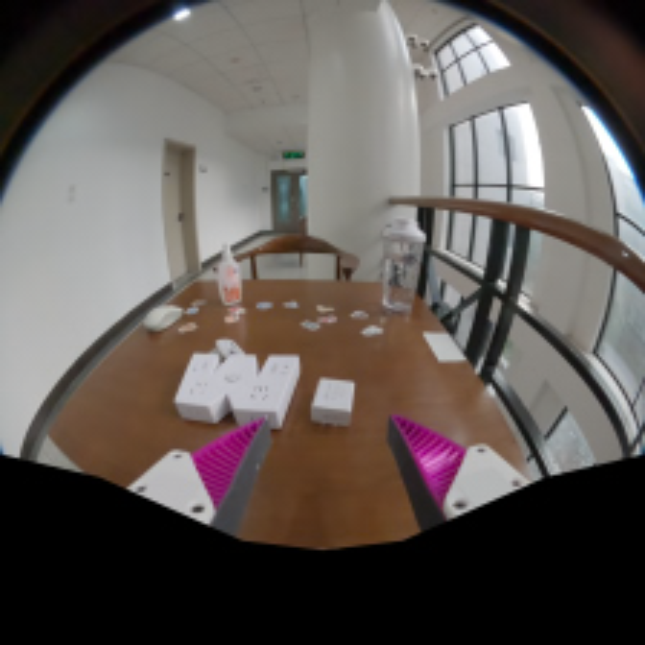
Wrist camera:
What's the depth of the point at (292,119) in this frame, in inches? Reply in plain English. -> The point at (292,119) sits 150.8 inches from the camera.
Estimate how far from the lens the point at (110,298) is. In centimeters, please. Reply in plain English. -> From the lens, the point at (110,298) is about 174.7 centimeters away.
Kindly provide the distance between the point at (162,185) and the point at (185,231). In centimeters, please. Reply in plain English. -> The Euclidean distance from the point at (162,185) to the point at (185,231) measures 94.7 centimeters.
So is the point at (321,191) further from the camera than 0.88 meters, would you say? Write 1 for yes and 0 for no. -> 1
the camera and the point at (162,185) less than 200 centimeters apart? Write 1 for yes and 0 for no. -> 0
